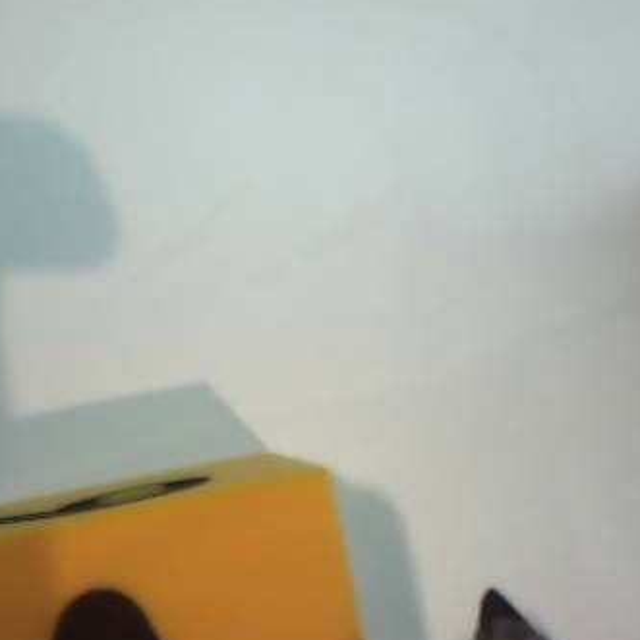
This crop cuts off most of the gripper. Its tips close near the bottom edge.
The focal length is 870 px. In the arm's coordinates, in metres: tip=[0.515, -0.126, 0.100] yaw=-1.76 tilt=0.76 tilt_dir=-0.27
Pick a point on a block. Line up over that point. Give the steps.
Block: pixel (176, 600)
Spot straight below the gripper: (160, 620)
Error right in the image ≈ 0.002 m
Error up in the image ≈ 0.001 m
Image right, in the arm's axes = (cos(yaw), sin(yaw)) = (cos(-1.76), sin(-1.76)) = (-0.188, -0.982)
Image up, in the arm's axes = (-sin(yaw), cos(yaw)) = (0.982, -0.188)
Move = error right × image right + error up × image up = 0.002 × (-0.188, -0.982) + 0.001 × (0.982, -0.188) = (0.001, -0.002) m
New position = tip + move = (0.515, -0.126) + (0.001, -0.002) = (0.516, -0.128) m
Length of the move = √(0.001² + (-0.002)²) = 0.002 m
Already lined up (within 0.02 m)? 0.002 < 0.02, so yes
